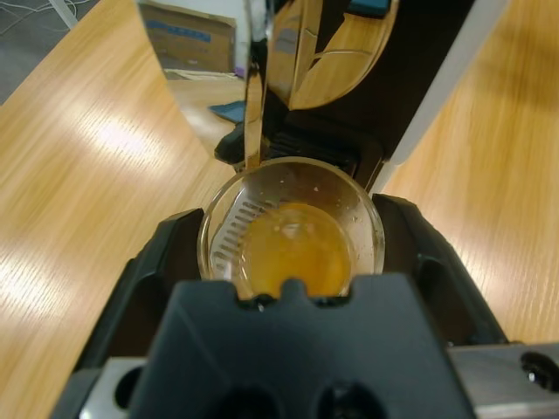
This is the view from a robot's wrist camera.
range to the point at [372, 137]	10 centimeters.
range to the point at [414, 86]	8 centimeters.
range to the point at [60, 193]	24 centimeters.
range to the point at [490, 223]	20 centimeters.
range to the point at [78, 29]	31 centimeters.
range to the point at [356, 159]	11 centimeters.
